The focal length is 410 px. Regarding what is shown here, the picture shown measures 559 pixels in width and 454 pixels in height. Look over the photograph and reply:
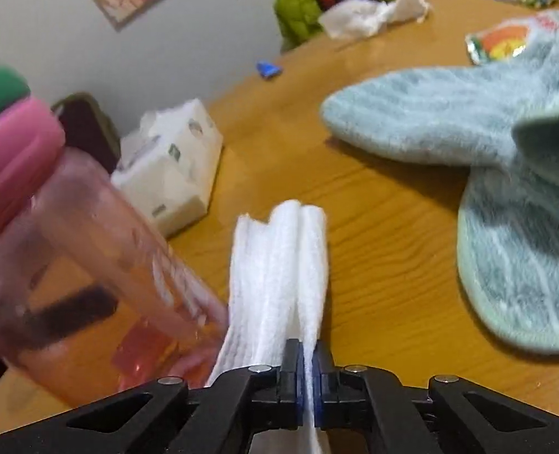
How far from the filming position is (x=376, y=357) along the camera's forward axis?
6.26 inches

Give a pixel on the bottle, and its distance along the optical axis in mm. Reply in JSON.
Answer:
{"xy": [76, 285], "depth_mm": 128}

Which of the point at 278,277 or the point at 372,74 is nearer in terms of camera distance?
the point at 278,277

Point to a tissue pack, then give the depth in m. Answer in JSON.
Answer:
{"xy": [170, 179], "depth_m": 0.339}

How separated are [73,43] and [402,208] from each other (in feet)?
5.926

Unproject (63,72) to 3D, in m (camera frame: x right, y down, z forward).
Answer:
(-0.977, -0.711, 1.588)

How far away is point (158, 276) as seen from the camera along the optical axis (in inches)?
5.93

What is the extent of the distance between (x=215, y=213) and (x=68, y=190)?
228 mm

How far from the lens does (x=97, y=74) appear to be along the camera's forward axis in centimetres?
160.7

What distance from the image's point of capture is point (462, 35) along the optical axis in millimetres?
370

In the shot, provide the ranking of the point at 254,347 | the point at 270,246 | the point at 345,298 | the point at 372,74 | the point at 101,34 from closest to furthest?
1. the point at 254,347
2. the point at 270,246
3. the point at 345,298
4. the point at 372,74
5. the point at 101,34

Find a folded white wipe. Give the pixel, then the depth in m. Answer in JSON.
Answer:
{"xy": [278, 274], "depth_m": 0.153}

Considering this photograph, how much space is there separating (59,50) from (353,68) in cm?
163.4

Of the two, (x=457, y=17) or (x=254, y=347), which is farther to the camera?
(x=457, y=17)

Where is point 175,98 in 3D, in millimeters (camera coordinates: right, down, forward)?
(-451, -558, 1683)

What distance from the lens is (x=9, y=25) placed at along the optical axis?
1.431m

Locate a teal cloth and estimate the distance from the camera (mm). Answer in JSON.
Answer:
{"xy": [547, 218], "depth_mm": 142}

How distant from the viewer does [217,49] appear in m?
1.564

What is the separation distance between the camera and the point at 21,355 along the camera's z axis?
12.2cm

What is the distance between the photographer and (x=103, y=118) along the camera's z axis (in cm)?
163.7

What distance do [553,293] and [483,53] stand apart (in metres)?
0.259
